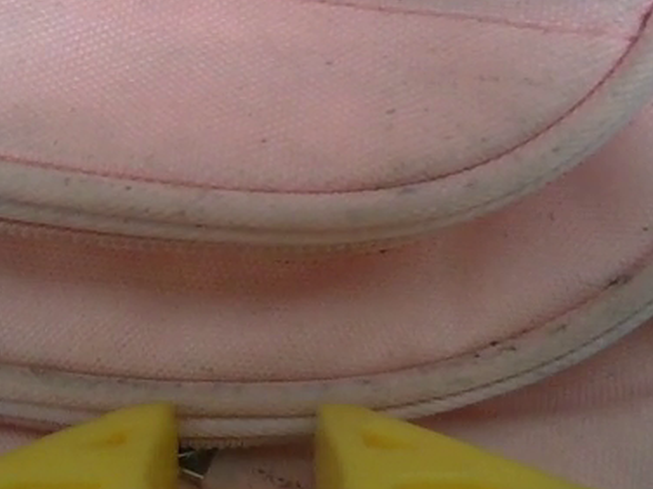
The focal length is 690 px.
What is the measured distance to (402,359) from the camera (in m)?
0.093

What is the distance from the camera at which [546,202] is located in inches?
3.79

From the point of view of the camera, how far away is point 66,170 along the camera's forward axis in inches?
3.01

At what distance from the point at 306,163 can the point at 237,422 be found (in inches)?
1.40

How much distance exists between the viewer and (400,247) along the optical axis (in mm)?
94

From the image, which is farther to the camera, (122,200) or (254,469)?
(254,469)

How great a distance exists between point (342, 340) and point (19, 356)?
0.141 feet

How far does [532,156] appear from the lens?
0.263ft

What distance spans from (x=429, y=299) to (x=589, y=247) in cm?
2.2

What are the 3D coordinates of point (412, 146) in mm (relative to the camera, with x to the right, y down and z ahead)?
(10, -11, 79)

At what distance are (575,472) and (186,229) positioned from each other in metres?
0.064

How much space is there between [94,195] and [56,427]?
0.120 ft

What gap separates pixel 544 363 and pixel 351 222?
0.034 m

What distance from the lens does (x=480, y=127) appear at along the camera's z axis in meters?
0.080

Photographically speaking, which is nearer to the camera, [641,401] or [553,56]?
[553,56]

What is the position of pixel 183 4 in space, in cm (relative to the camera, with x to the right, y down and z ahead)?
(-1.8, -3.1, 8.4)

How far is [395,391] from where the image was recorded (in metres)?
0.092

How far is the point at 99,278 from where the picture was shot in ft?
0.294

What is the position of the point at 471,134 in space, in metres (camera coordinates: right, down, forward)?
(0.016, -0.013, 0.080)

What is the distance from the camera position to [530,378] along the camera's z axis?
0.309 feet
